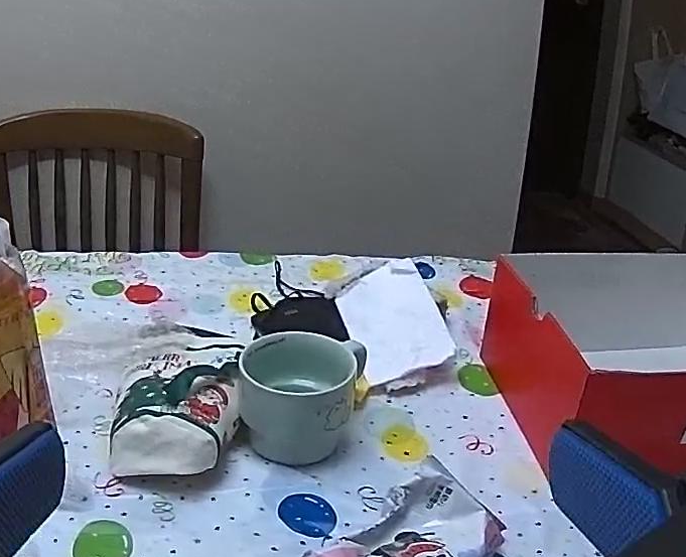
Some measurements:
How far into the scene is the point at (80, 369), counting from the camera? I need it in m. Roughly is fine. around 0.65 m
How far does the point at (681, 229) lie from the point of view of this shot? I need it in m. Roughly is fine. around 2.86 m
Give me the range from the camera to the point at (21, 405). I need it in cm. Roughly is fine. around 49 cm
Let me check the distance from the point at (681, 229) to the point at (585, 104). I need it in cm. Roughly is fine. around 83 cm
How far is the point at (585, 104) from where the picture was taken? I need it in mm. around 3361 mm
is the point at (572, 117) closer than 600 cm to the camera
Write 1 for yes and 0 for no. 1
